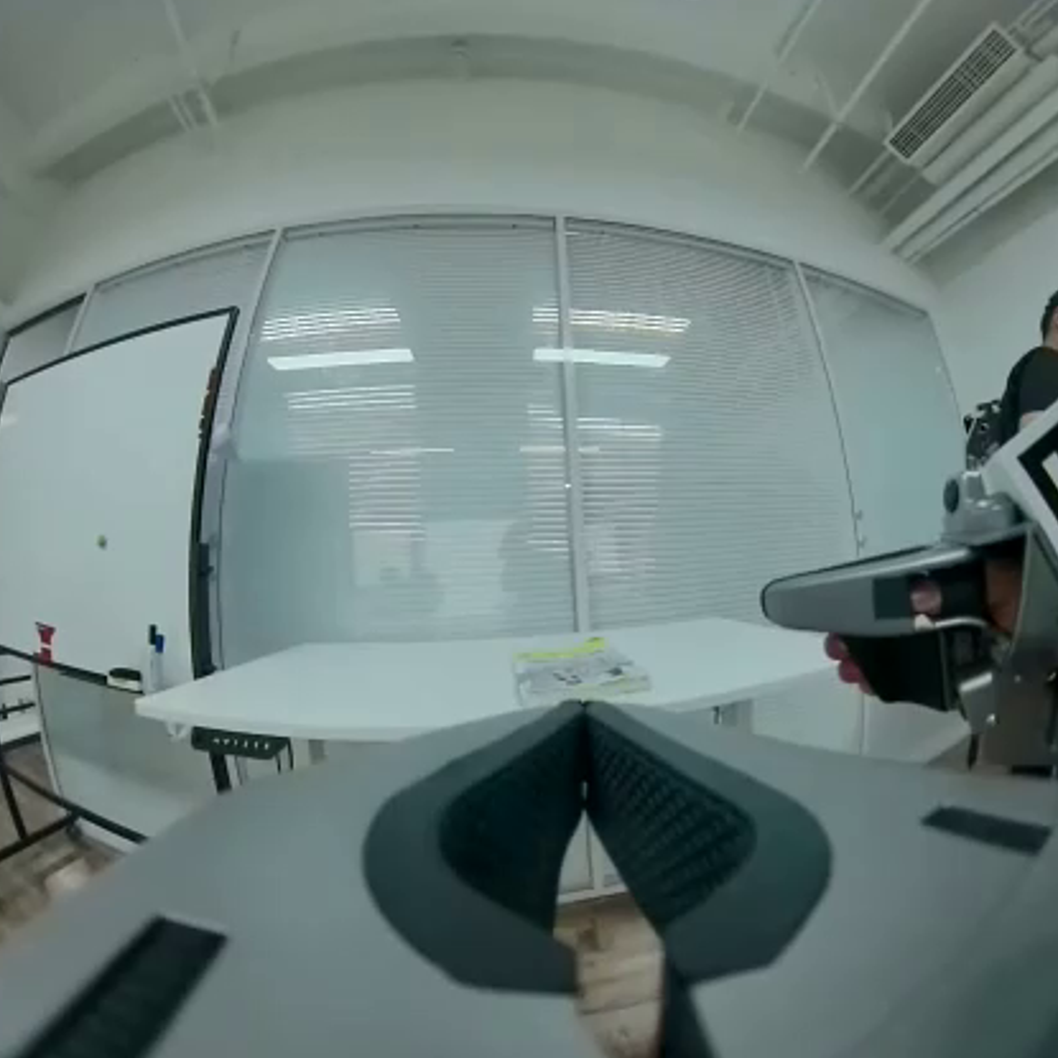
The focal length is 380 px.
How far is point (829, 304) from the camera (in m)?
1.473
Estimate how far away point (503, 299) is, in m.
1.184
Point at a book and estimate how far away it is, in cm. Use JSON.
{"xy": [579, 671], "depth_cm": 58.8}
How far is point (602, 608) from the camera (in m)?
1.097
